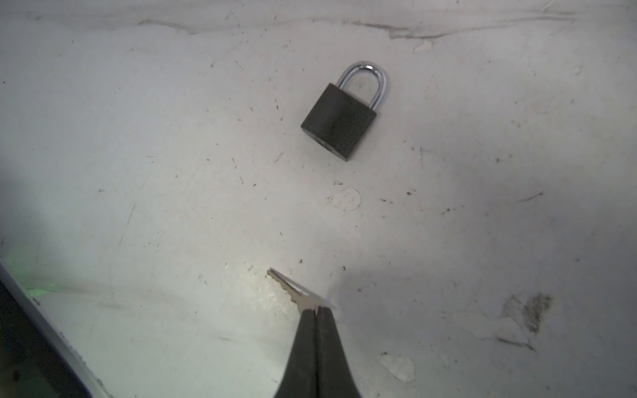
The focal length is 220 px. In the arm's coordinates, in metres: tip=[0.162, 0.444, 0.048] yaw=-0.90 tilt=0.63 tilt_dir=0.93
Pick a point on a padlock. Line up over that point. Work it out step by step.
Padlock: pixel (339, 119)
Spot straight below the gripper: (322, 298)
Error right in the image ≈ 0.012 m
Error up in the image ≈ 0.090 m
Image right, in the arm's axes = (cos(yaw), sin(yaw)) = (cos(-0.90), sin(-0.90)) = (0.622, -0.783)
Image up, in the arm's axes = (-sin(yaw), cos(yaw)) = (0.783, 0.622)
Move = error right × image right + error up × image up = 0.012 × (0.622, -0.783) + 0.090 × (0.783, 0.622) = (0.078, 0.047) m
Goal = tip + move = (0.162, 0.444) + (0.078, 0.047) = (0.240, 0.491) m
Length of the move = √(0.078² + 0.047²) = 0.091 m
Lined up to begin with (within 0.02 m)? 0.091 ≥ 0.02, so no
